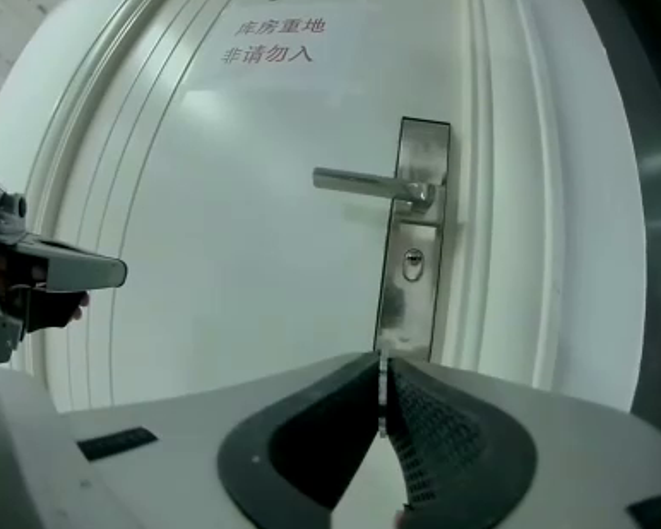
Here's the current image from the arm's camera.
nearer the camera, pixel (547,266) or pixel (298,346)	pixel (547,266)
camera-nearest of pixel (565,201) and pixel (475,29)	pixel (565,201)
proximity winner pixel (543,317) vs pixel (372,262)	pixel (543,317)
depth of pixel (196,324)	36 cm
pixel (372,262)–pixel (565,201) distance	26 cm
